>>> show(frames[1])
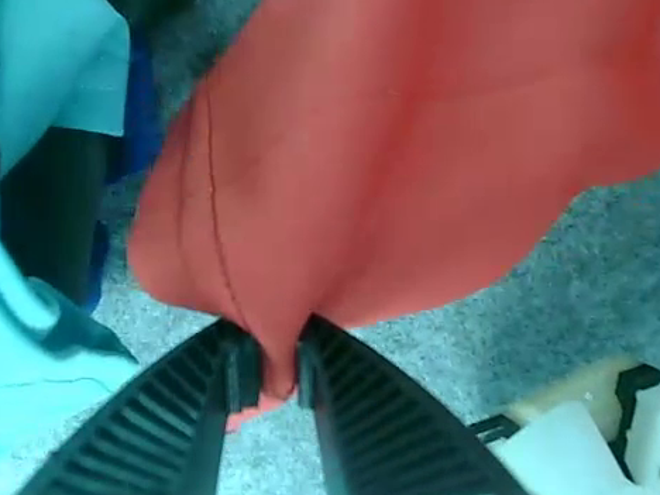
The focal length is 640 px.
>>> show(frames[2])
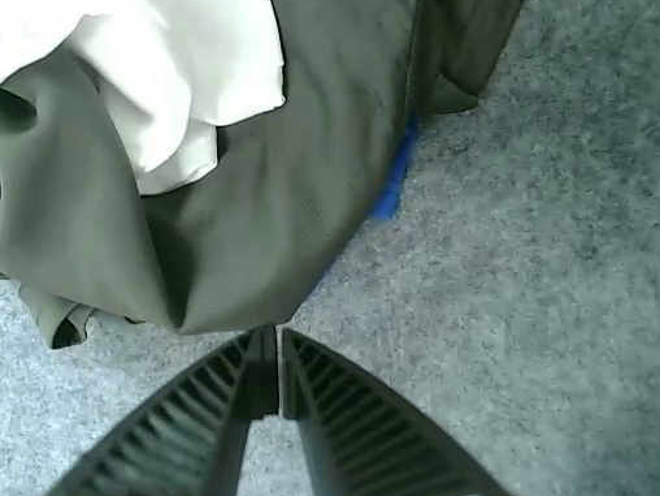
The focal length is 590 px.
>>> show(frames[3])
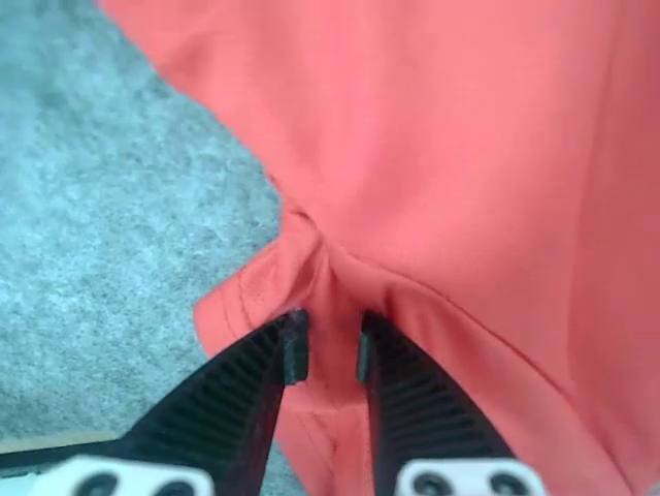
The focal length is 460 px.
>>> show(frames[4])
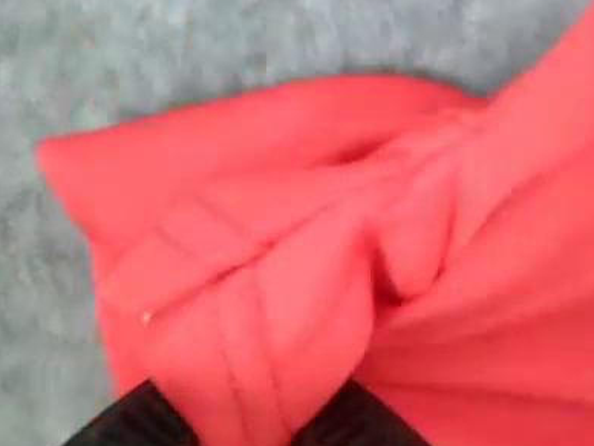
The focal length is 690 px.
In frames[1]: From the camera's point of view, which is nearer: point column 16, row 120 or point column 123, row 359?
point column 16, row 120

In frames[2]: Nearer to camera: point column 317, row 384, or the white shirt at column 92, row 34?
point column 317, row 384

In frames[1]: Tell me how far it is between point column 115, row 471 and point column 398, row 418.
~0.04m

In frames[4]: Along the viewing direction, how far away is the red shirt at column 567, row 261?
~0.12m

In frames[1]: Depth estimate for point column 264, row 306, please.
~0.13m

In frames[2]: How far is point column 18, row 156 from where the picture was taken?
~0.19m

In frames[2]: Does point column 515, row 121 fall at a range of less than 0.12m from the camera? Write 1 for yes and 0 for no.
0

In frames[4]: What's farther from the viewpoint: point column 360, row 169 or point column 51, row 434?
point column 51, row 434

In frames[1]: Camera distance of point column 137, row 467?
~0.09m

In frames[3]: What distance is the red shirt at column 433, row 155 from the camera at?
~0.11m

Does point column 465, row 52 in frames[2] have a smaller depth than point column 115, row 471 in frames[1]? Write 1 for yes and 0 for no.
0

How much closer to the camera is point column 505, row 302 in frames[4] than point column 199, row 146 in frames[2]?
0.09m

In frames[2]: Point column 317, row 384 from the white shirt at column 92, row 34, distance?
~0.14m

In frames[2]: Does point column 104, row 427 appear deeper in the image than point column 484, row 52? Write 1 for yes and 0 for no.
1

